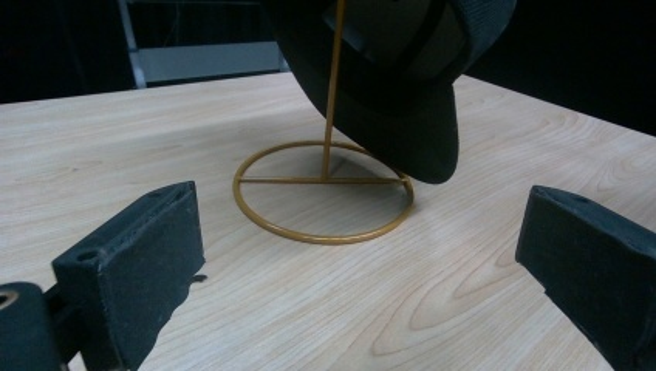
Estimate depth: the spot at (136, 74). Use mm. 1493 millimetres
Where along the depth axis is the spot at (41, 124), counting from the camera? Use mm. 366 millimetres
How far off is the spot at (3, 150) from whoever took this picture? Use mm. 317 millimetres
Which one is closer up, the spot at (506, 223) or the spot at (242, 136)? the spot at (506, 223)
